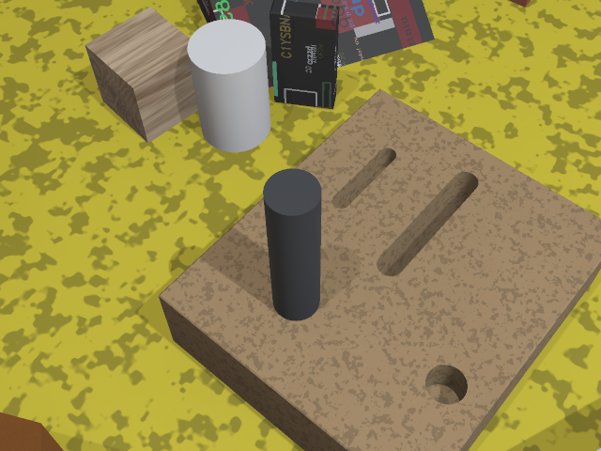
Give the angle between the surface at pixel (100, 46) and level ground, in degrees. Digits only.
0

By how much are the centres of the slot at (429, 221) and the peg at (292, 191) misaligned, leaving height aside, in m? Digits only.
0.056

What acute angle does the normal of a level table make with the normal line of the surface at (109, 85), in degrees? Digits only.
90

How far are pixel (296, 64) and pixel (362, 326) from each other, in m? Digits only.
0.131

